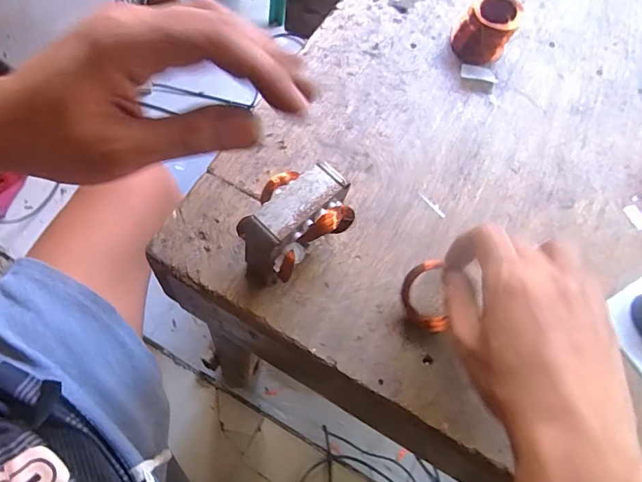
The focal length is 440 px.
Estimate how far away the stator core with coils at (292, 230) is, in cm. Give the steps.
Endpoints: (246, 272), (349, 182)
Real size ≈ 9.9 cm
Apparent size = √((349 − 246)² + (272 − 182)²) = 137 px
Distance from the camera = focal length × real size ÷ apparent size = 440 × 9.9 ÷ 137 = 31.8 cm
